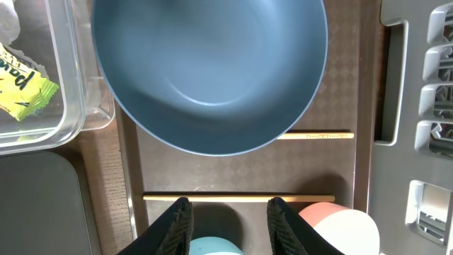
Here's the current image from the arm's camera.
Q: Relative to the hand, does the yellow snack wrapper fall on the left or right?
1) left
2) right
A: 1) left
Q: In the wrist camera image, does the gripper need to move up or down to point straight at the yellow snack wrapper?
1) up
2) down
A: 1) up
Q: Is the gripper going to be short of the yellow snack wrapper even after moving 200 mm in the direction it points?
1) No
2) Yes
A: 1) No
